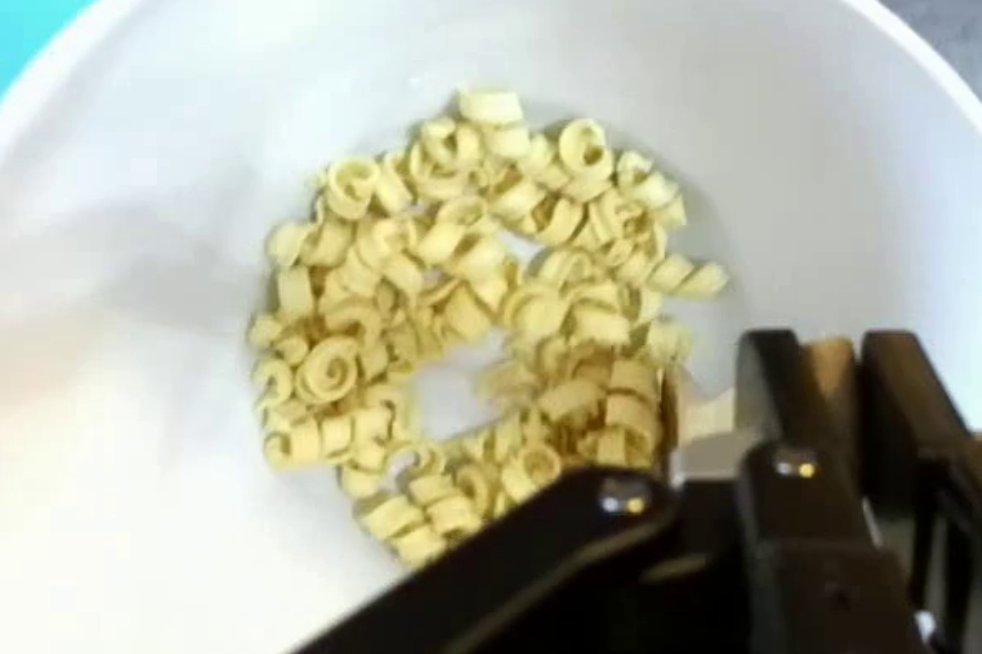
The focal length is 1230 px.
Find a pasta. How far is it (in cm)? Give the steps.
Location: (445, 291)
Endpoints: (259, 433), (684, 212)
Apparent size = sqrt((684 - 259)**2 + (433 - 212)**2) = 479 px
True size ~ 16.2 cm
Depth = focal length * true size / apparent size = 1230 * 16.2 / 479 = 41.6 cm
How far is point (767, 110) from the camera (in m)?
0.35
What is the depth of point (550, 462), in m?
0.43
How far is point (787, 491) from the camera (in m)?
0.12
